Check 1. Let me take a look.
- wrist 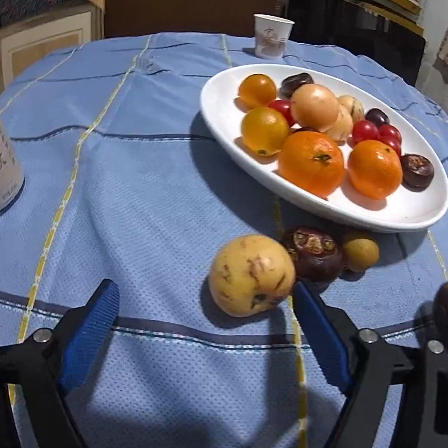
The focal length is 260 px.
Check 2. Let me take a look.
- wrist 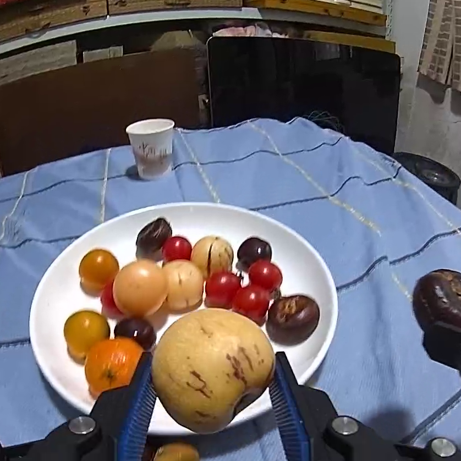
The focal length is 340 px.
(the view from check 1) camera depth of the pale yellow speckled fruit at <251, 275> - 11 cm
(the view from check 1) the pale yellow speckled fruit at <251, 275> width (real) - 4 cm
